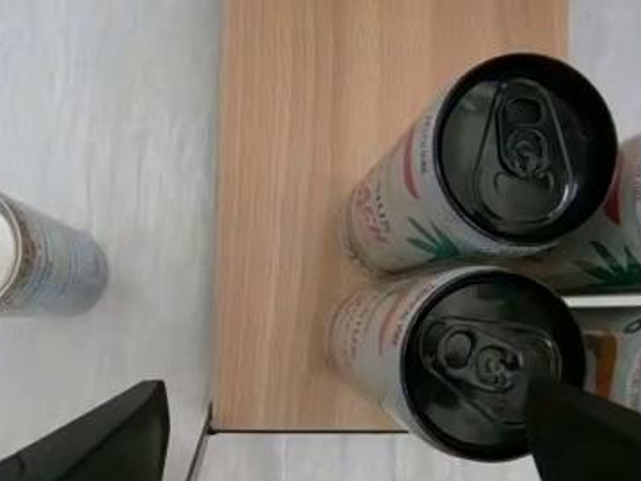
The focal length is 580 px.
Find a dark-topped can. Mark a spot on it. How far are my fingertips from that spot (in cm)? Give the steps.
Where the fingertips would meet: pixel (349, 417), depth: about 10.9 cm
Dark-topped can: pixel (485, 185), depth: about 16.1 cm
Ahead = object depth - fingertip depth = 16.1 - 10.9 = 5.2 cm
Right of the fingertips: about 4.3 cm
Down from the fingertips: about -5.6 cm
Distance = sqrt(ahead^2 + right^2 + down^2) = sqrt(5.2^2 + 4.3^2 + (-5.6)^2) = 8.8 cm
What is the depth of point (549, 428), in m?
0.10
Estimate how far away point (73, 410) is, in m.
0.35
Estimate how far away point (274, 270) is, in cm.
31.1
